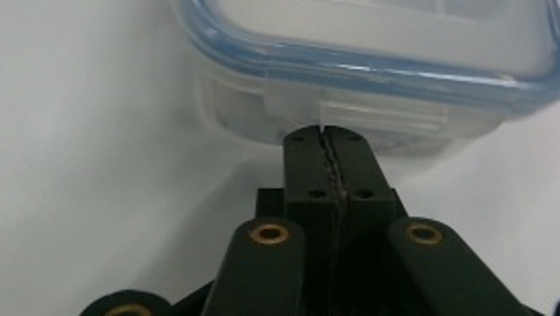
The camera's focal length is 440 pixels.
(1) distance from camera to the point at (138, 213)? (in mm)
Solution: Looks like 120 millimeters.
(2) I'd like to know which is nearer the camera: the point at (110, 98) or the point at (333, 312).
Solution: The point at (333, 312) is nearer the lens.
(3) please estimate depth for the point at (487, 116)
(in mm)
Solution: It's about 104 millimeters away.
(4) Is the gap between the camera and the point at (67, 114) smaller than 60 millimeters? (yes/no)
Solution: no
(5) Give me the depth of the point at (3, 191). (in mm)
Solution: I'd say 118 millimeters.
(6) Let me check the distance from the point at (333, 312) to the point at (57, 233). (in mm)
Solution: Straight line: 77 millimeters.
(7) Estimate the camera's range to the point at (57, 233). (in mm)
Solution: About 115 millimeters from the camera.
